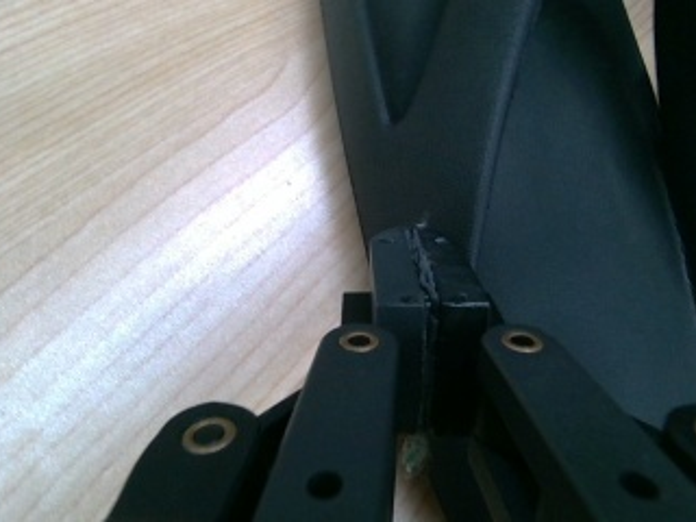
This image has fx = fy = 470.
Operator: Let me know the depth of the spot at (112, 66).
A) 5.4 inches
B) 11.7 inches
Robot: A
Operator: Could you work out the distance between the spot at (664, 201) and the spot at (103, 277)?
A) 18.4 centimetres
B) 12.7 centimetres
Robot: A
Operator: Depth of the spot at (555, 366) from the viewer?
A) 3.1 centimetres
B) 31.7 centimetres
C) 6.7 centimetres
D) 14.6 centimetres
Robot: C
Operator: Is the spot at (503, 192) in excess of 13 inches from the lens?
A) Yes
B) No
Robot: B
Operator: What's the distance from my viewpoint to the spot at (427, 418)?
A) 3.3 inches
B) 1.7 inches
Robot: A
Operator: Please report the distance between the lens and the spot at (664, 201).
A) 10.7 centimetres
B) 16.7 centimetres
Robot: B
